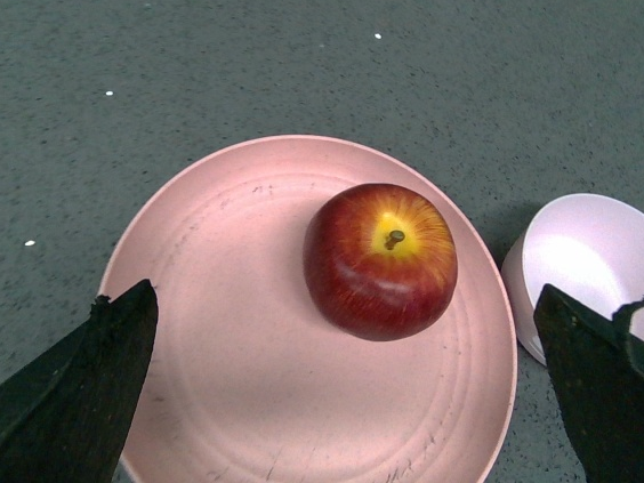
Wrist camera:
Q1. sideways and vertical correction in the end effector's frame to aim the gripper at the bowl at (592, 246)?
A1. 0.19 m right, 0.10 m down

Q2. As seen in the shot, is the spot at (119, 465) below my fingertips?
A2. Yes

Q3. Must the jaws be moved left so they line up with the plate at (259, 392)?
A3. Yes

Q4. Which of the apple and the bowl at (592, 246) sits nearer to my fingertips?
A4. The apple

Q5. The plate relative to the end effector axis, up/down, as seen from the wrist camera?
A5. 0.13 m down

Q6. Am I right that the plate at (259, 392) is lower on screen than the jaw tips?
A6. Yes

